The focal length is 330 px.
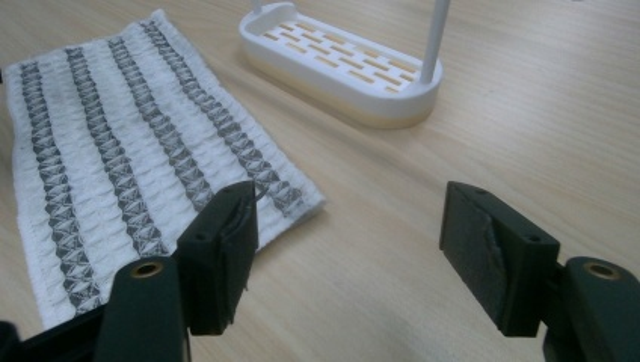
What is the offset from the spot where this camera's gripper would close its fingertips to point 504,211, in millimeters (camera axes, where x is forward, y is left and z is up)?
(-33, -36, -1)

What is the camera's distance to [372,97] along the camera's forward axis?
0.197 meters

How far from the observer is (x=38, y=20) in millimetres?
332

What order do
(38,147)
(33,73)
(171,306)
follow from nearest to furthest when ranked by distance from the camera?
1. (171,306)
2. (38,147)
3. (33,73)

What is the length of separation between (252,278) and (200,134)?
3.99 inches

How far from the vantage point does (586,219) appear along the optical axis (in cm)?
16.5

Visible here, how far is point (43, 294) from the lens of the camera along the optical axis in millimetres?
150

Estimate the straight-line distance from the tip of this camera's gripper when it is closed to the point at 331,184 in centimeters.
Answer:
7.5

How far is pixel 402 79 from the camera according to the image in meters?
0.225

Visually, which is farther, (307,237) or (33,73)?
(33,73)

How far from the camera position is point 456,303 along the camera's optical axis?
0.144 metres

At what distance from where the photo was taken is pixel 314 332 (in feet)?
0.458

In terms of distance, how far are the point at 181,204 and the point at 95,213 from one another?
46mm

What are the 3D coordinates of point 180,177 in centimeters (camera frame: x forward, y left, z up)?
(18.7, 7.9, 0.2)

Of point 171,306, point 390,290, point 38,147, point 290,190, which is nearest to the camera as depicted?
point 171,306

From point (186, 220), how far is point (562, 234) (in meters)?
0.189

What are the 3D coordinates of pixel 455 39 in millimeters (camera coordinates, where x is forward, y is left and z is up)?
(273, -113, 118)

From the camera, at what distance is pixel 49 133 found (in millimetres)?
216

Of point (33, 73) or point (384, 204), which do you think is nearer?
point (384, 204)

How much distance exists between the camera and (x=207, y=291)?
6.8cm

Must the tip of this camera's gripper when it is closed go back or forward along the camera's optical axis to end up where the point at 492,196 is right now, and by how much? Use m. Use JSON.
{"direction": "back", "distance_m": 0.024}

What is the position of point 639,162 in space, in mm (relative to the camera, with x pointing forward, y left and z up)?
(185, -181, 11)

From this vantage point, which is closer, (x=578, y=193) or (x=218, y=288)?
(x=218, y=288)

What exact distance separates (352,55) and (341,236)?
14.8 cm

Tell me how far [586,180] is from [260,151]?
184 millimetres

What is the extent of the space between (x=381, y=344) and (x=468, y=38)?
0.827ft

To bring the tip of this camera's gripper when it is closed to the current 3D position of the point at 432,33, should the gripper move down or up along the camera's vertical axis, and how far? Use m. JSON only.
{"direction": "up", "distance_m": 0.087}
